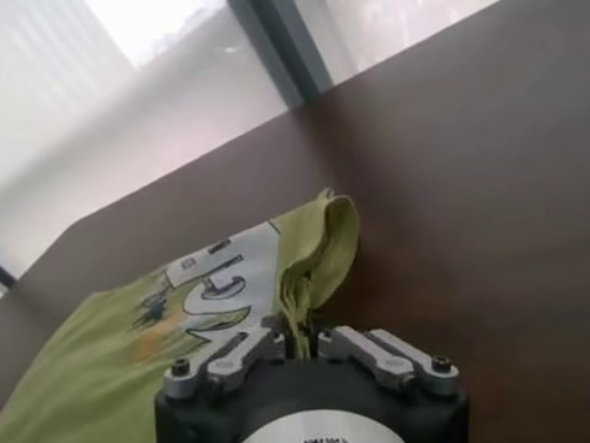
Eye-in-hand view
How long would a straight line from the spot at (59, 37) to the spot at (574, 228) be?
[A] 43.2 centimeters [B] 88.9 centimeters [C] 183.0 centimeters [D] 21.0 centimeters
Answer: B
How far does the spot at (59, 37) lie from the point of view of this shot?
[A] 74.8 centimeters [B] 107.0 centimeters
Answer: A
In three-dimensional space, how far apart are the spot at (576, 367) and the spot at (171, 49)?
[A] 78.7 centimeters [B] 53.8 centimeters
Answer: A
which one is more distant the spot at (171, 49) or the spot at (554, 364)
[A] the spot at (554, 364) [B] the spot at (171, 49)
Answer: B
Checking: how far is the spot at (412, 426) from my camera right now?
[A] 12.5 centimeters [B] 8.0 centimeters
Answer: A
